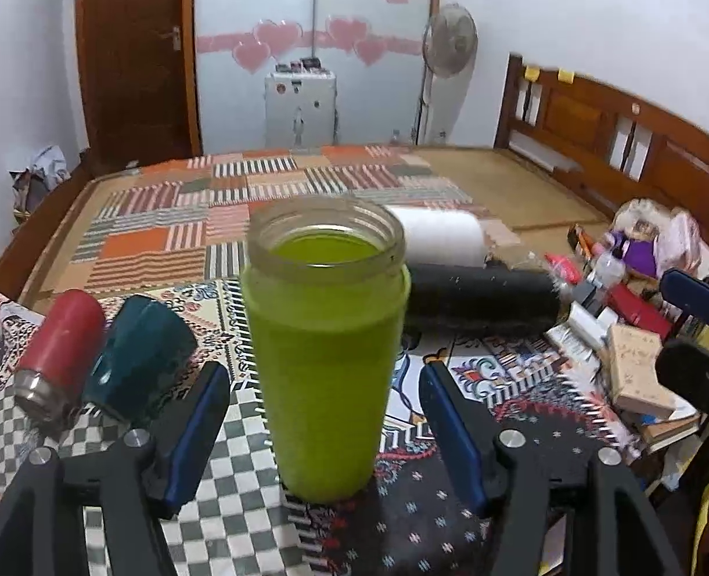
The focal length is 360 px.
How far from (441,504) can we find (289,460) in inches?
4.37

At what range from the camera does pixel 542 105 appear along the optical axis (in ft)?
4.272

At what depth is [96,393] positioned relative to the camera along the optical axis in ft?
0.616

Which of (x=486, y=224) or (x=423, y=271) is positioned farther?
(x=486, y=224)

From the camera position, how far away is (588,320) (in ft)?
1.861

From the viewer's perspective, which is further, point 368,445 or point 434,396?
point 368,445

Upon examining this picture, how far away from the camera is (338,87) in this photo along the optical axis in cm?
194.8

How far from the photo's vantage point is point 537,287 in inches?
11.93

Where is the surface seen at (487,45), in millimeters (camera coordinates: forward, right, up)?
(1510, 753, 1294)

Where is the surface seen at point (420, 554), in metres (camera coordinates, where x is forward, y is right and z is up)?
(0.171, 0.044, -0.163)

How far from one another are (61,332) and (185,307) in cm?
13.7

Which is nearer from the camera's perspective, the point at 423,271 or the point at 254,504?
the point at 254,504

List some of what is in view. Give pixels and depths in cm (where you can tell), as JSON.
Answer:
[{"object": "green cup", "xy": [326, 349], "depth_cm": 11.3}, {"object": "wooden bed", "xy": [632, 140]}]

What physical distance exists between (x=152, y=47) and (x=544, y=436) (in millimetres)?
2830

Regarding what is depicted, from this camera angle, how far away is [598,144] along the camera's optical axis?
1089 millimetres

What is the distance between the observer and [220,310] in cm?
33.9

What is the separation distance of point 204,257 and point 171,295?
390 mm

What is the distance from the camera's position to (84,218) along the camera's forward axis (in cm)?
82.1
